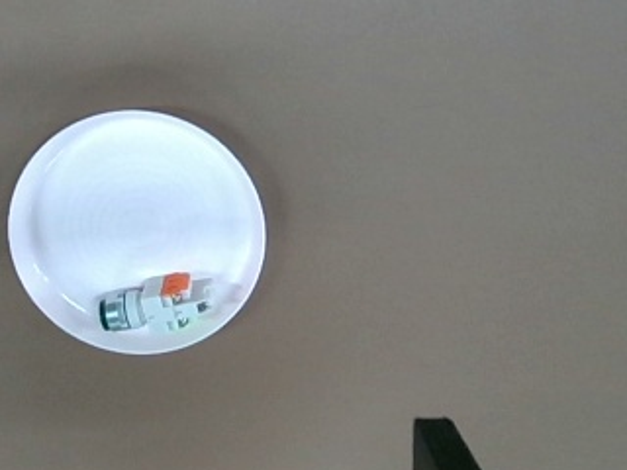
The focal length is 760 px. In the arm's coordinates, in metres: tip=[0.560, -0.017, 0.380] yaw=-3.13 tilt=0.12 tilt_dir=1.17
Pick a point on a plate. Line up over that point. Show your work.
Plate: at (132, 196)
Where the gripper would land: (245, 116)
Error right in the image ≈ -0.083 m
Error up in the image ≈ -0.058 m
Image right, in the arm's axes = (cos(yaw), sin(yaw)) = (cos(-3.13), sin(-3.13)) = (-1.000, -0.012)
Image up, in the arm's axes = (-sin(yaw), cos(yaw)) = (0.012, -1.000)
Move = error right × image right + error up × image up = -0.083 × (-1.000, -0.012) + (-0.058) × (0.012, -1.000) = (0.082, 0.059) m
Target = tip + move = (0.560, -0.017) + (0.082, 0.059) = (0.642, 0.042) m
Distance to move = √(0.082² + 0.059²) = 0.101 m
Lined up already (within 0.02 m)? 0.101 ≥ 0.02, so no
